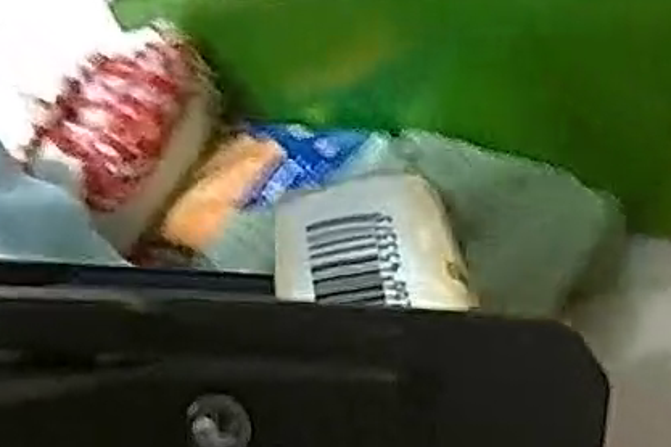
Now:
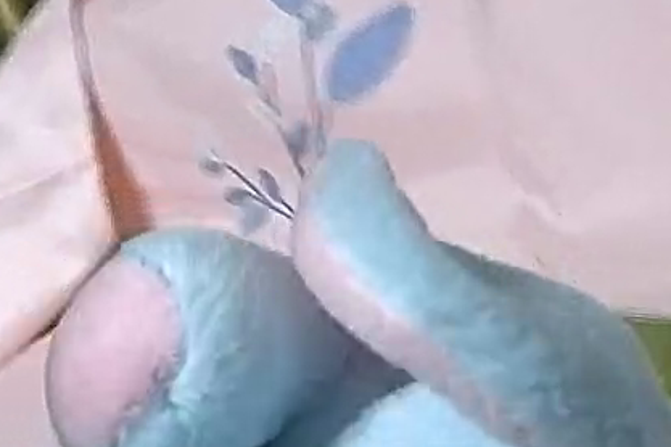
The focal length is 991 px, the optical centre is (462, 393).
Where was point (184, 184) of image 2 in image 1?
out of view
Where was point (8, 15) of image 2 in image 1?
out of view
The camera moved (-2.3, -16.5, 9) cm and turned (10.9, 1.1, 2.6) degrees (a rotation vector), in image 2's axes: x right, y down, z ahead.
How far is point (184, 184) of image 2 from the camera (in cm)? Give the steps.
In image 1: out of view, so can't triangulate
Depth by eye ≈ 59.2 cm
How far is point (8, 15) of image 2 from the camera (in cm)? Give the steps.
In image 1: out of view, so can't triangulate
Depth by eye ≈ 102.2 cm
